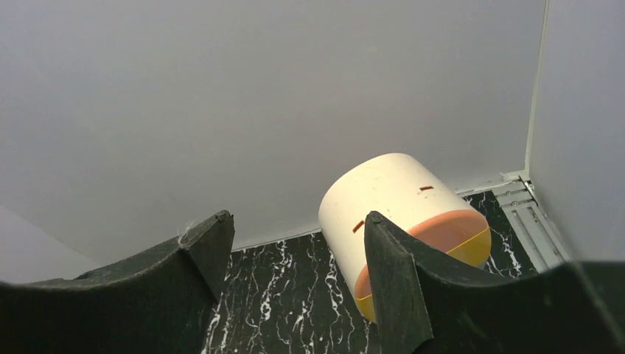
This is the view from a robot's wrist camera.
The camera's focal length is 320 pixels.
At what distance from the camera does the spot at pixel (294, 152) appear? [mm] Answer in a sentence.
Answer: The range from the camera to the spot at pixel (294, 152) is 675 mm.
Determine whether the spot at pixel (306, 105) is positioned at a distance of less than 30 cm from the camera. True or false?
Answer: false
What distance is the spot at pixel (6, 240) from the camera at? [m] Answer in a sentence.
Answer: The spot at pixel (6, 240) appears at a camera distance of 0.772 m.
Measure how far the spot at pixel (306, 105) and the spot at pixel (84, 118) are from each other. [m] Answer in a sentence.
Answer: The straight-line distance between the spot at pixel (306, 105) and the spot at pixel (84, 118) is 0.439 m.
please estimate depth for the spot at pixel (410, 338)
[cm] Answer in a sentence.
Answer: From where the picture was taken, the spot at pixel (410, 338) is about 8.1 cm away.
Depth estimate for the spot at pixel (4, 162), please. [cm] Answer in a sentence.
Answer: The z-distance from the camera to the spot at pixel (4, 162) is 70.0 cm.
